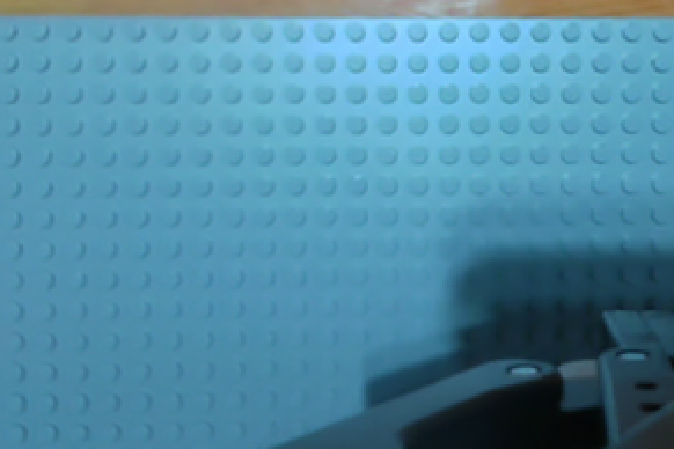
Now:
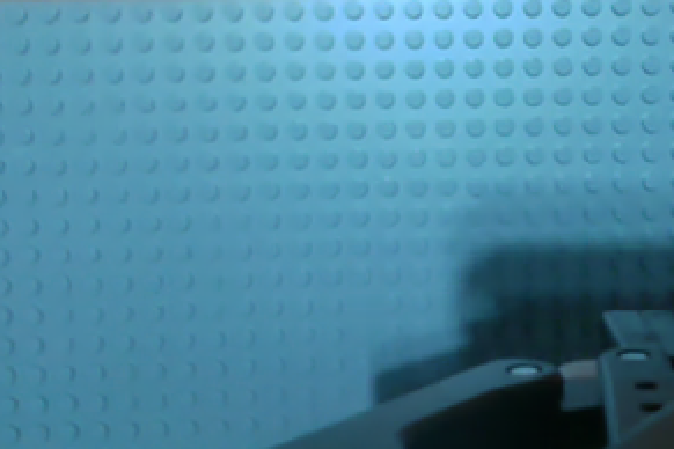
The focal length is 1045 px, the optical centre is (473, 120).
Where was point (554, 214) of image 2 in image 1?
[499, 246]
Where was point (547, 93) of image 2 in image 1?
[494, 121]
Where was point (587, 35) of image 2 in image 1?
[535, 62]
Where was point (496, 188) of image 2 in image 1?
[440, 219]
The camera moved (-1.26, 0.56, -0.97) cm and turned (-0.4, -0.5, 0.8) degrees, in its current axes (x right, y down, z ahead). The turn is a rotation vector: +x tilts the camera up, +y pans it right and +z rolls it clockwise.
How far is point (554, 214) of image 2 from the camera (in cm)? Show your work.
Same point in image 1: (499, 246)
Lens distortion: small
Without the rotation = (499, 246) rotated by (0.4, 0.5, -0.8) degrees = (510, 238)
Parallax in x = 510 - 554 = -44 px
Pixels from centre = 510 - 473 = 37 px
Depth = (focal length × move right - pixels from centre × move ahead) / parallax = (1045 × (-1.26) - 37 × (-0.97)) / (-44) = (-1316.7 - (-35.89)) / (-44) = -1280.81 / (-44) = 29.1 cm
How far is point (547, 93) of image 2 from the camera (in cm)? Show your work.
Same point in image 1: (494, 121)
Lens distortion: small
Without the rotation = (494, 121) rotated by (0.4, 0.5, -0.8) degrees = (503, 113)
Parallax in x = 503 - 547 = -44 px
Pixels from centre = 503 - 473 = 30 px
Depth = (focal length × move right - pixels from centre × move ahead) / parallax = (1045 × (-1.26) - 30 × (-0.97)) / (-44) = (-1316.7 - (-29.1)) / (-44) = -1287.6 / (-44) = 29.3 cm
